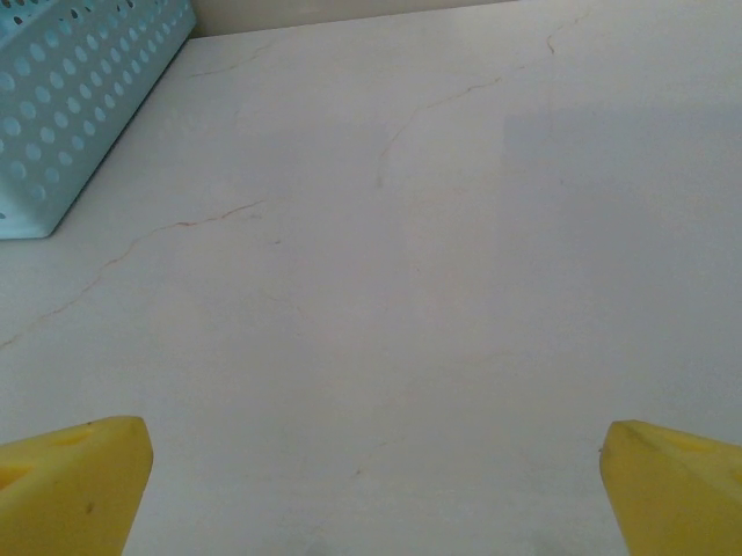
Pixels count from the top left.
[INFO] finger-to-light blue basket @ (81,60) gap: 12.3 in
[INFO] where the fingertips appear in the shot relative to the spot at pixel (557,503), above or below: above
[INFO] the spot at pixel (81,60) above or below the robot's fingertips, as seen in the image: above
